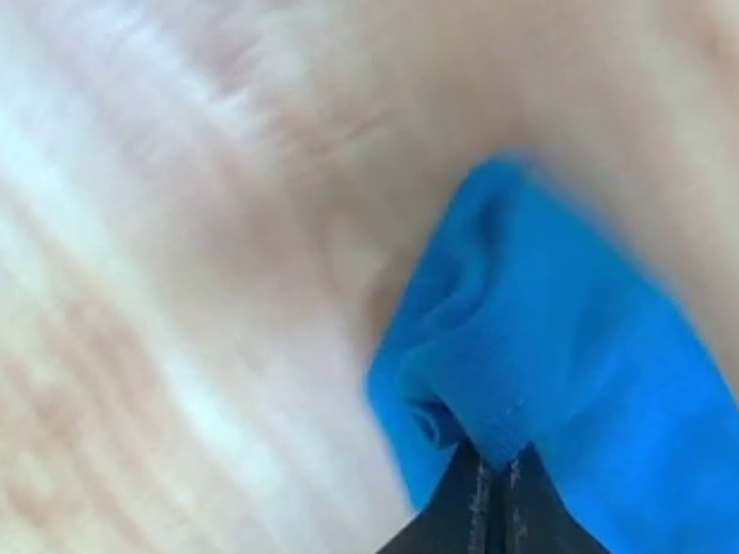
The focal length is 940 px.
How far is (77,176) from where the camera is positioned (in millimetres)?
187

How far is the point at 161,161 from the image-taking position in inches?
7.34

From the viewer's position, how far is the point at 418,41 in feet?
0.598

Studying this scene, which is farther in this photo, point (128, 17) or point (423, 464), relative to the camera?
point (423, 464)

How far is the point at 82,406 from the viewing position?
0.200m

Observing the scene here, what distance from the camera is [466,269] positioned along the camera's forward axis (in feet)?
0.606

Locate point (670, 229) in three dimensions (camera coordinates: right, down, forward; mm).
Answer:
(64, -10, 195)

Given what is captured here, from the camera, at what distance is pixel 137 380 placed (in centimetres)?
19.9

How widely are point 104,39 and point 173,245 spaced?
40 millimetres

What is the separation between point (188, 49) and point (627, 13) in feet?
0.275

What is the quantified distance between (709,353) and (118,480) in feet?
0.433

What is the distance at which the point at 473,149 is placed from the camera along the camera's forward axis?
0.619ft

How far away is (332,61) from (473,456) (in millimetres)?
85

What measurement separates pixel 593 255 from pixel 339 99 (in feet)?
0.198

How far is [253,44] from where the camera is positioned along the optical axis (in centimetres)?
18.1

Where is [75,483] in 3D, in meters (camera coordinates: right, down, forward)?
(-0.061, 0.044, 0.205)

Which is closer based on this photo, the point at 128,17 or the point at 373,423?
the point at 128,17

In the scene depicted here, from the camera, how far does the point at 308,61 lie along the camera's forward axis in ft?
0.599

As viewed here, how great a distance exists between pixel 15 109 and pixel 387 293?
0.252 feet

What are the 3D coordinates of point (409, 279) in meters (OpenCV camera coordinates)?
(0.009, 0.001, 0.195)
